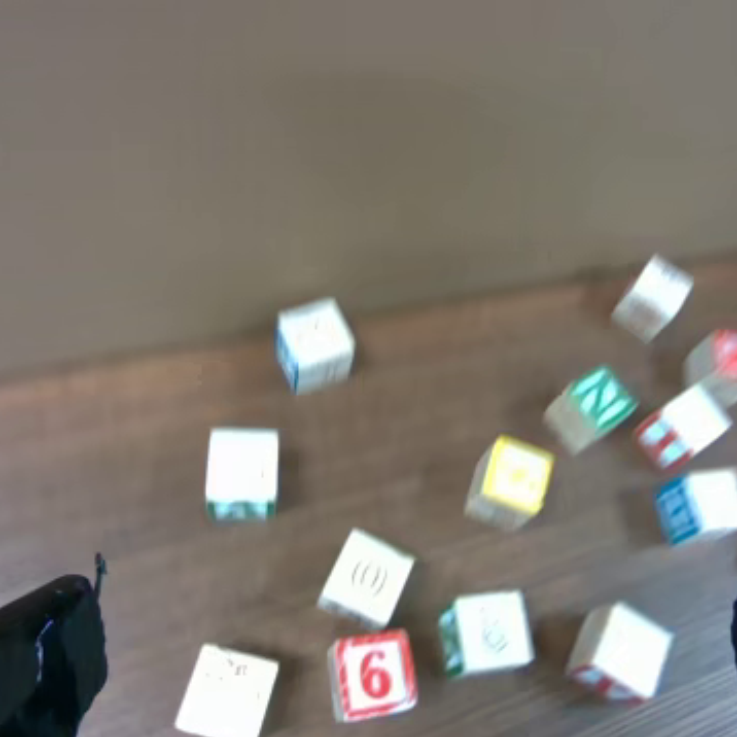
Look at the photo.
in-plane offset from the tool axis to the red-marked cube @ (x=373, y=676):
2.2 cm to the left, then 15.1 cm down
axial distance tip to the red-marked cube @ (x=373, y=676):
11.2 cm
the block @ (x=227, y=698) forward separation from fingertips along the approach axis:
10.0 cm
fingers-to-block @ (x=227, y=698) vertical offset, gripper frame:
14.8 cm down
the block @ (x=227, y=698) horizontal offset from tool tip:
7.6 cm to the left
